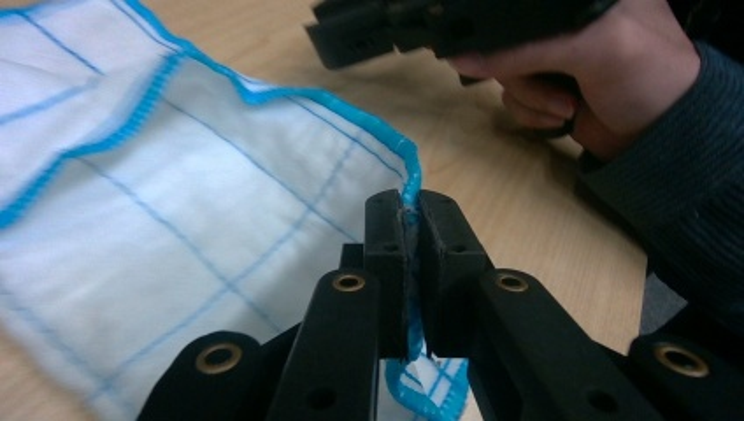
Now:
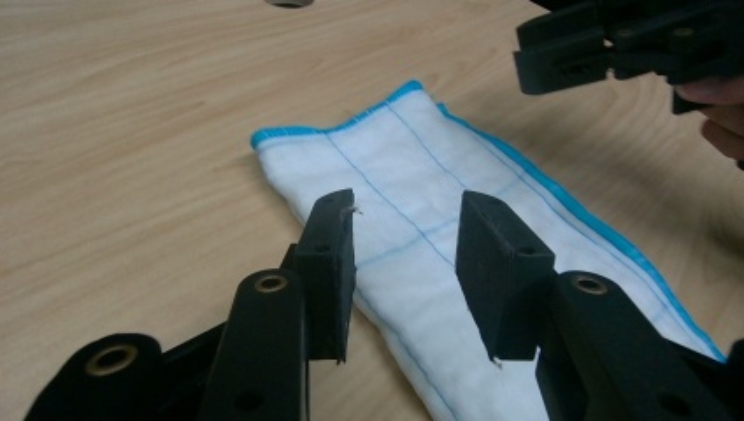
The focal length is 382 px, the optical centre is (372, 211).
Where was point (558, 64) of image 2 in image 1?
moved
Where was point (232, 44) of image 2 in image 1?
out of view
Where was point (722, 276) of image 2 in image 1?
[447, 164]
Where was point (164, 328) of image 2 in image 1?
out of view
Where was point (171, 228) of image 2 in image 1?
out of view
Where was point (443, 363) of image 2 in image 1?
[44, 304]
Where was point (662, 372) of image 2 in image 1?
on the gripper
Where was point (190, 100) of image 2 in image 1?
out of view
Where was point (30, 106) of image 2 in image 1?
out of view
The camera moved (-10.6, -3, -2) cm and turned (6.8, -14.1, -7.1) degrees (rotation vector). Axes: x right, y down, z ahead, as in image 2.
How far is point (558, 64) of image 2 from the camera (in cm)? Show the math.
In image 1: it moved, so can't triangulate
Estimated depth ≈ 18.5 cm
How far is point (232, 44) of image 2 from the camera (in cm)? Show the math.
In image 1: out of view, so can't triangulate
Estimated depth ≈ 29.1 cm
